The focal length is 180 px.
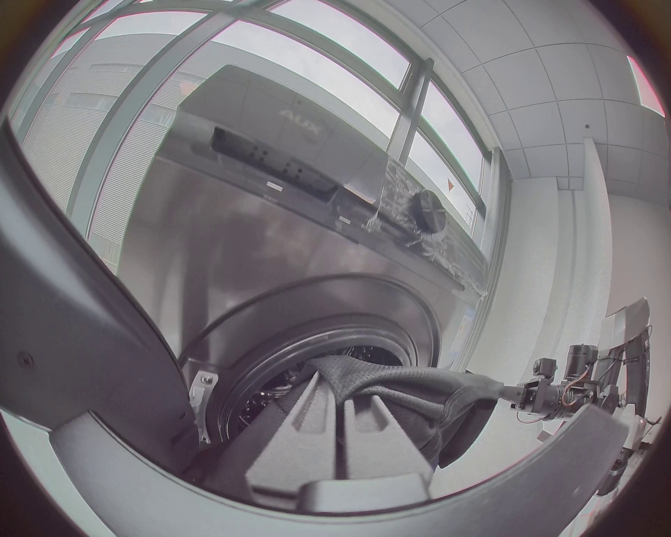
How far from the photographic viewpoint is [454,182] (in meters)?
1.440

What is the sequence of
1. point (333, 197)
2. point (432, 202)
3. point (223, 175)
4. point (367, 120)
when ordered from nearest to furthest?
1. point (223, 175)
2. point (333, 197)
3. point (432, 202)
4. point (367, 120)

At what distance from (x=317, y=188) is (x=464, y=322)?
397mm

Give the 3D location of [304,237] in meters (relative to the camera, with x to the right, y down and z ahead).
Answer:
(-0.028, -0.027, 0.163)

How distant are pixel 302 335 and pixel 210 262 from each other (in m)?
0.117

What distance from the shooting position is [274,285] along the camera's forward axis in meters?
0.160

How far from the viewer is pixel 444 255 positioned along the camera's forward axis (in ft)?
0.801

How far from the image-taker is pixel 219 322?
14.6 centimetres

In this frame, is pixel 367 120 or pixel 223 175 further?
pixel 367 120

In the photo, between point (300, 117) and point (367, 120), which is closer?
point (300, 117)

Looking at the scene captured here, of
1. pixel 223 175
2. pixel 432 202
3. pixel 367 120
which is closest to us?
pixel 223 175

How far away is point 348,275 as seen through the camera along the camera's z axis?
191 millimetres

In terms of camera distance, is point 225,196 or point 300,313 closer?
point 225,196

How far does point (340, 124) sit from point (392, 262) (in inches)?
6.48

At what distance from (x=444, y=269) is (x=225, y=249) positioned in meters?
0.285

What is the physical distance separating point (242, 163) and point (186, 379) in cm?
21.8

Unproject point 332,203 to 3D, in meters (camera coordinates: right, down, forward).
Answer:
(-0.002, -0.061, 0.165)

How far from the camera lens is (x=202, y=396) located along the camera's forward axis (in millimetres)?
143

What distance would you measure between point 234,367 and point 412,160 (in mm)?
1511

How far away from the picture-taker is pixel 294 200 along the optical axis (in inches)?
5.99

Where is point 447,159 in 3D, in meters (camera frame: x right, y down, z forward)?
(0.989, -0.952, 1.284)

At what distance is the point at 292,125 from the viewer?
0.133 metres

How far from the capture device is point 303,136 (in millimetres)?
139
